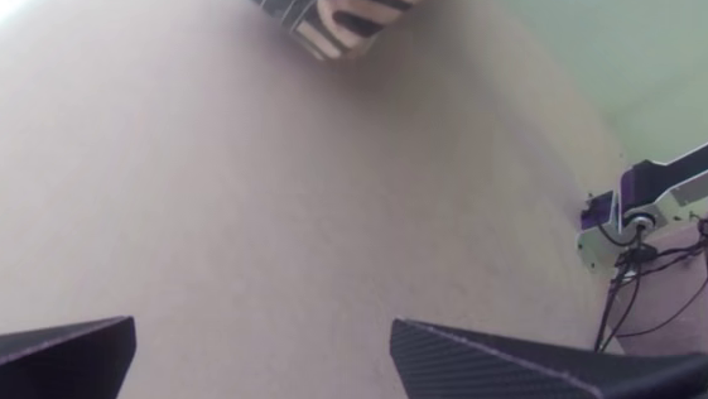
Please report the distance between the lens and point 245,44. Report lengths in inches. 15.2 inches.
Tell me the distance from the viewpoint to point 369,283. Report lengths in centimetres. 36.4 centimetres.
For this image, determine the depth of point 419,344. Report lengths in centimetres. 10.0 centimetres.
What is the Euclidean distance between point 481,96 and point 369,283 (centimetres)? 29.8 centimetres.
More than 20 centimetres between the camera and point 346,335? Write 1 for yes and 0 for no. 1
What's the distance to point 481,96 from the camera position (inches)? 20.7 inches.
